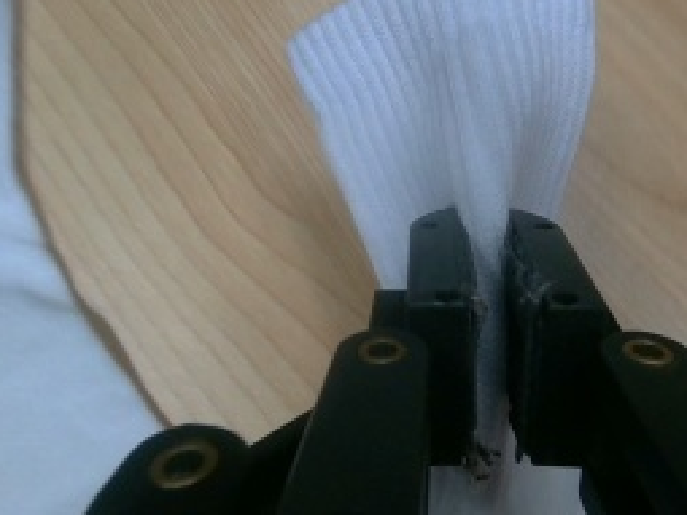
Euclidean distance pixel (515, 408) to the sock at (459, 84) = 5.7 centimeters.
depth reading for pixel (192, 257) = 16.3 centimeters.
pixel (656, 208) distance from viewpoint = 15.9 centimeters.
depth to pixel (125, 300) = 16.1 centimeters.
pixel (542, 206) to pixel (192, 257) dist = 9.3 centimeters.
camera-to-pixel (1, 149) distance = 17.1 centimeters.
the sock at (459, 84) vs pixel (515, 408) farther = The sock at (459, 84).
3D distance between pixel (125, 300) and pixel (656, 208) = 14.9 centimeters.
